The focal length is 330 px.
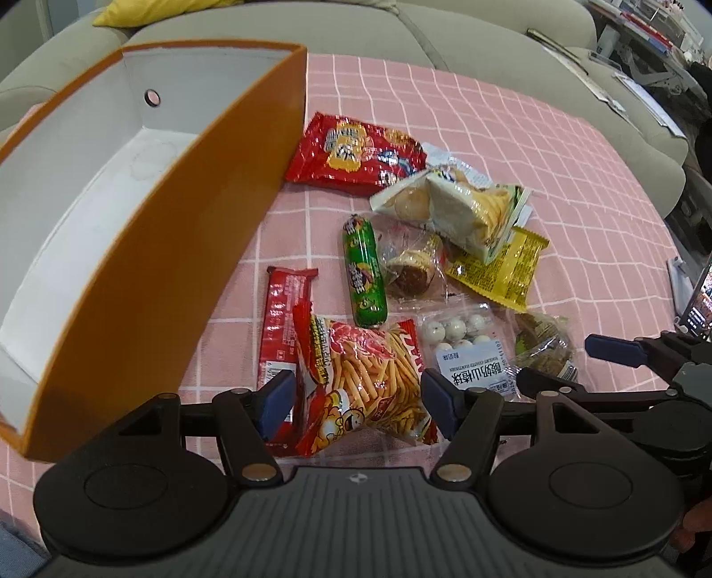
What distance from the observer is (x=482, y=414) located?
81mm

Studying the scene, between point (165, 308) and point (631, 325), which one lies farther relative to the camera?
point (631, 325)

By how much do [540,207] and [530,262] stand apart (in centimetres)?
11.3

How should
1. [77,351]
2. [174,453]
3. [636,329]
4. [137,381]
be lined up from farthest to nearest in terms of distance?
[636,329]
[137,381]
[77,351]
[174,453]

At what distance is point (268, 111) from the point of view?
184 millimetres

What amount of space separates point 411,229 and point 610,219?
0.311 meters

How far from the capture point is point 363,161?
10.47 inches

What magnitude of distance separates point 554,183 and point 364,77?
0.940 feet

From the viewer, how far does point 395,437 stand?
18.9 centimetres

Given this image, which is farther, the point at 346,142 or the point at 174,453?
the point at 346,142

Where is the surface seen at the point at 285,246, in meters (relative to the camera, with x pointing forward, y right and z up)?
(0.242, -0.054, 0.039)

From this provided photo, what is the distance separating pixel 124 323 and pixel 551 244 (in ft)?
1.120

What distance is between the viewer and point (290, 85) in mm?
199

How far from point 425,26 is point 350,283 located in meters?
0.738

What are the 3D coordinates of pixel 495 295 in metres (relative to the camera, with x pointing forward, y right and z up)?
(0.231, 0.102, 0.002)

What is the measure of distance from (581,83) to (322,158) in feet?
2.832

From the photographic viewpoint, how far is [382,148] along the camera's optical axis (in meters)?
0.276

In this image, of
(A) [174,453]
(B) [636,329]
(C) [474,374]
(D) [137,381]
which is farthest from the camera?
(B) [636,329]

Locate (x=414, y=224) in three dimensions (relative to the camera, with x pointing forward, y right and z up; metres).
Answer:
(0.241, 0.043, 0.055)

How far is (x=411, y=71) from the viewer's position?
41.2 centimetres

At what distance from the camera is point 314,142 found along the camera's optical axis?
0.268 meters

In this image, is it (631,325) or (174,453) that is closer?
(174,453)

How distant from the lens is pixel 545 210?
308mm
